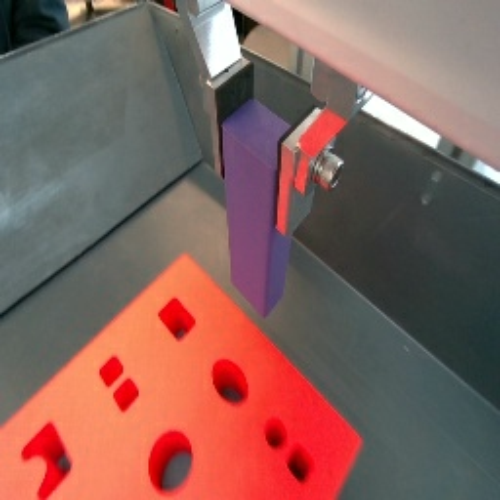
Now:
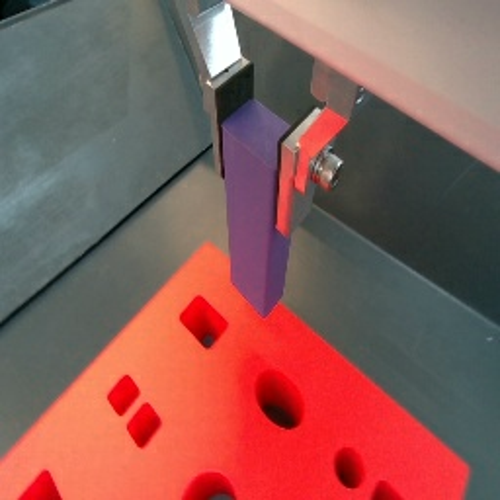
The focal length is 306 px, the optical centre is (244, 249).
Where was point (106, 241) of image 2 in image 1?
[101, 243]
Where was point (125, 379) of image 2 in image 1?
[114, 359]
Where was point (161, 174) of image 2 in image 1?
[151, 188]
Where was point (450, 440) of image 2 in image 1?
[363, 424]
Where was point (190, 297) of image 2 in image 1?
[168, 298]
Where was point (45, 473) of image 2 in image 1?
[50, 425]
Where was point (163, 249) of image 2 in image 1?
[149, 254]
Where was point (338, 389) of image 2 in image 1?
[275, 378]
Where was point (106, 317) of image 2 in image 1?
[99, 308]
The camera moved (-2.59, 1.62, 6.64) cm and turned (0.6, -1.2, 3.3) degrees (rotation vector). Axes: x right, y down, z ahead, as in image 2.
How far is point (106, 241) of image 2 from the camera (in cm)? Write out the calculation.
Match in image 1: (101, 243)
Lens distortion: small
With the camera's turn undone = (101, 243) rotated by (-0.6, 1.2, -3.3) degrees = (109, 254)
Shift in y = 254 − 241 = 13 px
Pixels from centre = 254 − 249 = 5 px
Depth = (focal length × move down − pixels from centre × move ahead) ÷ shift = (306 × 1.62 − 5 × 6.64) ÷ 13 = (495.72 − 33.2) ÷ 13 = 462.52 ÷ 13 = 35.6 cm
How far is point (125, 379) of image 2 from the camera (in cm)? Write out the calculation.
Match in image 1: (114, 359)
Lens distortion: small, but non-square pixels can throw off triangulation
Estimated depth ≈ 22.7 cm
